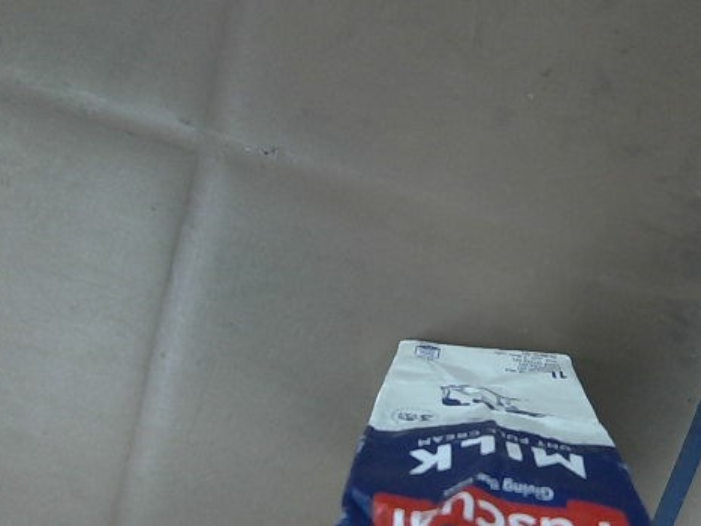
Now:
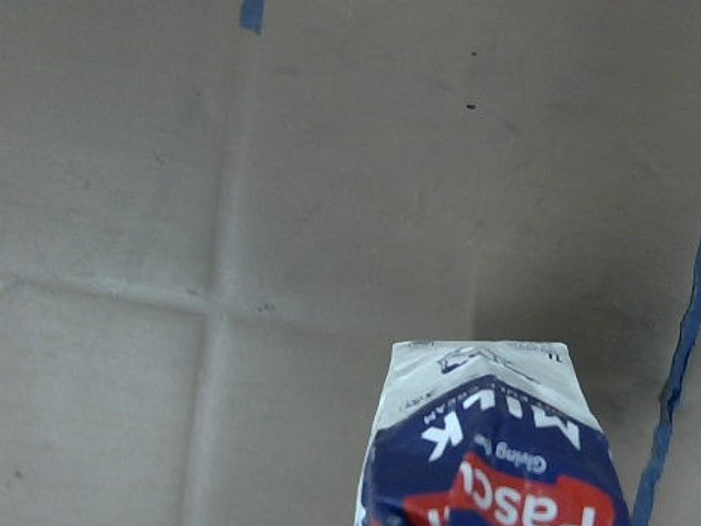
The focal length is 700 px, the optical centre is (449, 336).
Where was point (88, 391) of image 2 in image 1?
[46, 232]
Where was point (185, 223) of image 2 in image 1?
[185, 32]
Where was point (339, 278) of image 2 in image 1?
[366, 123]
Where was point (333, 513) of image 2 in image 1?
[327, 413]
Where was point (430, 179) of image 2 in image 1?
[492, 10]
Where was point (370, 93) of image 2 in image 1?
out of view
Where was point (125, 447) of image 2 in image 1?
[85, 306]
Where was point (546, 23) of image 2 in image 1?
out of view
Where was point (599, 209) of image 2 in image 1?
[692, 71]
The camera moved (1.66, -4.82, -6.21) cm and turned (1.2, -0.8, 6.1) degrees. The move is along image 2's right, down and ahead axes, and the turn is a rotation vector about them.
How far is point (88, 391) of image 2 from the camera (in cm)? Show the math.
Same point in image 1: (46, 232)
Lens distortion: small
Without the rotation = (46, 232) rotated by (-1.2, 0.8, -6.1) degrees = (52, 290)
Disparity in y = 290 - 391 = -101 px
Pixels from centre = 290 - 336 = -46 px
Depth = (focal length * move down - pixels from centre * move ahead) / disparity = (700 * (-4.82) - (-46) * (-6.21)) / (-101) = (-3374 - 285.66) / (-101) = -3659.66 / (-101) = 36.2 cm
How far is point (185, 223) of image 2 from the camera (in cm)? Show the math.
Same point in image 1: (185, 32)
Lens distortion: small
Without the rotation = (185, 32) rotated by (-1.2, 0.8, -6.1) degrees = (169, 80)
Disparity in y = 80 - 223 = -143 px
Pixels from centre = 80 - 336 = -256 px
Depth = (focal length * move down - pixels from centre * move ahead) / disparity = (700 * (-4.82) - (-256) * (-6.21)) / (-143) = (-3374 - 1589.76) / (-143) = -4963.76 / (-143) = 34.7 cm
